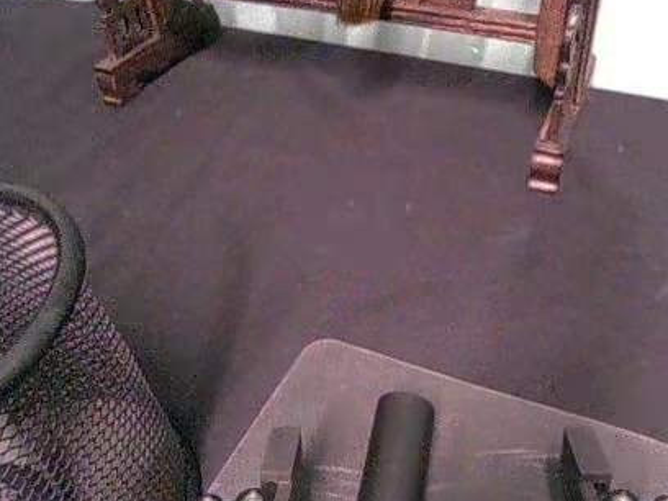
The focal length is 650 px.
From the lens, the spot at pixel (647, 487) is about 0.186 meters away.
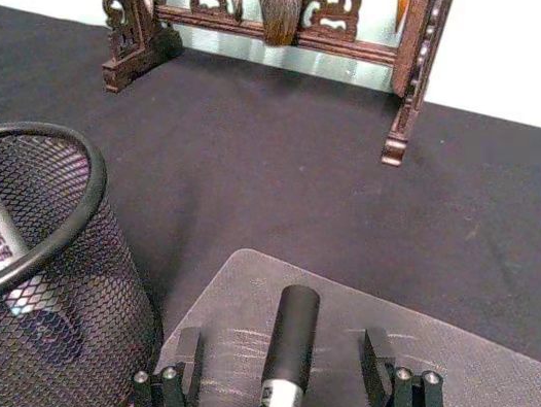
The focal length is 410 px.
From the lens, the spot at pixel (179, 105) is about 0.347 meters away.
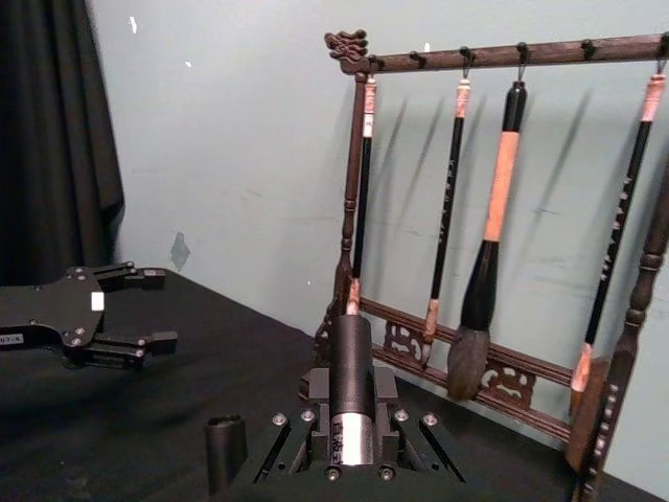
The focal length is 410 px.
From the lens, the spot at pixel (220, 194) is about 0.666 meters away.
